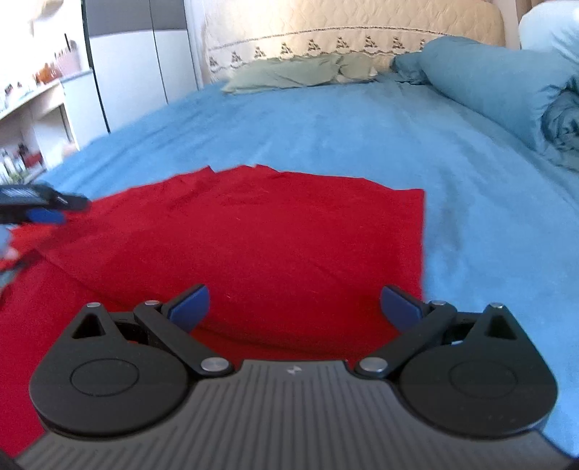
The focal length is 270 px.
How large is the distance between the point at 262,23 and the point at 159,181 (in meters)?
1.429

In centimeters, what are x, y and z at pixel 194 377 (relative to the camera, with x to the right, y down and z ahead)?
(-2.4, 3.7, 5.5)

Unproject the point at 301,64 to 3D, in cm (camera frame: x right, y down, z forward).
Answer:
(3.5, -71.2, 101.9)

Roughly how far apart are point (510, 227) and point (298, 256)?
0.636 ft

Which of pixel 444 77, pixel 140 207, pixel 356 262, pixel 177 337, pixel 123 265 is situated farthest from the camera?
pixel 444 77

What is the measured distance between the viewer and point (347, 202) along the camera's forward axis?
23.6 cm

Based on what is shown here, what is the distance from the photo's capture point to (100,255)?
216 millimetres

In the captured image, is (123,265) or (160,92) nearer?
(123,265)

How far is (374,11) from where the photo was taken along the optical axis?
1066 millimetres

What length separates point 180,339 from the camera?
0.067 m

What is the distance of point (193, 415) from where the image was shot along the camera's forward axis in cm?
4.0

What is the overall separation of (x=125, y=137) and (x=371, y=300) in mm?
817

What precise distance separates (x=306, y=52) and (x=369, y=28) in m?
0.386

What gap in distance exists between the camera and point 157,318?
0.076m

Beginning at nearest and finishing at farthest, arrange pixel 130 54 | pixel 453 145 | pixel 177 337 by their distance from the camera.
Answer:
pixel 177 337
pixel 453 145
pixel 130 54

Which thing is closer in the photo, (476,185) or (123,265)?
(123,265)

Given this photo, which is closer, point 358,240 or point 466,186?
point 358,240

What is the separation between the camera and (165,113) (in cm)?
85.9

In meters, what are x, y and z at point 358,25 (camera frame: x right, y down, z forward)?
(0.355, -1.105, 1.131)

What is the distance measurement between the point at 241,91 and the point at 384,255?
42.87 inches

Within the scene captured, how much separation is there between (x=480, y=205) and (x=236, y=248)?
0.756 feet

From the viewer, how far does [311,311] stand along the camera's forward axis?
0.150m

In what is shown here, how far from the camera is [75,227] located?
27.5 cm
